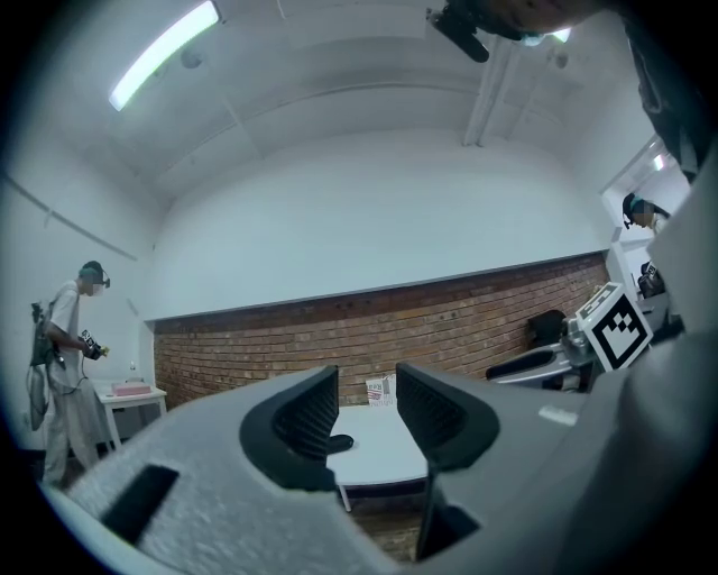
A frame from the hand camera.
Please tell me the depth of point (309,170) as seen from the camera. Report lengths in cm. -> 126.8 centimeters
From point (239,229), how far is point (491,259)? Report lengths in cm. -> 187.0 centimeters
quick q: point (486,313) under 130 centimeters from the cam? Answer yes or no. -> Yes
